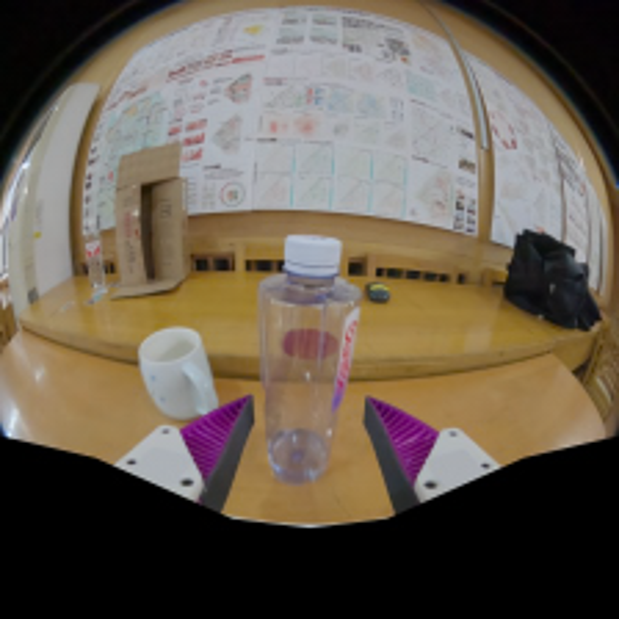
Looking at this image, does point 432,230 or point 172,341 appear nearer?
point 172,341

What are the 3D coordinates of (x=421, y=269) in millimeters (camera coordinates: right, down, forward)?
(403, -142, 801)

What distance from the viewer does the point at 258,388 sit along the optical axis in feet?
1.10

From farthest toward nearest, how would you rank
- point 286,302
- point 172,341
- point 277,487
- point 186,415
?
point 172,341, point 186,415, point 277,487, point 286,302

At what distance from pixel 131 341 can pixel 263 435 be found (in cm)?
27.5

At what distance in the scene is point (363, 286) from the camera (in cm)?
66.9

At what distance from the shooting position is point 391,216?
2.375 ft

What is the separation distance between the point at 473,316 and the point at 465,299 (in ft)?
0.47

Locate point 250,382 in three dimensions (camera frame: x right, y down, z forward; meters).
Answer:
(-0.090, 0.112, 0.346)

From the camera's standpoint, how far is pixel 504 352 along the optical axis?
371 mm

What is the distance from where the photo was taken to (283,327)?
5.12 inches

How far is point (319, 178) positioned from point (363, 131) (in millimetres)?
230

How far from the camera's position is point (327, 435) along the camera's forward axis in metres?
0.17

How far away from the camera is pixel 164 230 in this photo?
1.846ft

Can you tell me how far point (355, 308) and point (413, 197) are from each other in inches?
29.50

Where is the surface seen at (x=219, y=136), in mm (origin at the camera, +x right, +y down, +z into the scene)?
(-292, -557, 592)

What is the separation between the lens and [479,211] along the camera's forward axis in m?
0.71

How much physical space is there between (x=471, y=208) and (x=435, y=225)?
7.65 inches

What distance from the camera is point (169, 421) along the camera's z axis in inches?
9.87

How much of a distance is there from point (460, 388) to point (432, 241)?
1.981ft

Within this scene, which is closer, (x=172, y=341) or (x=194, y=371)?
(x=194, y=371)

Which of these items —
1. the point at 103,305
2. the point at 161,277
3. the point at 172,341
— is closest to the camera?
the point at 172,341

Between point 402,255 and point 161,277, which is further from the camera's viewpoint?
point 402,255
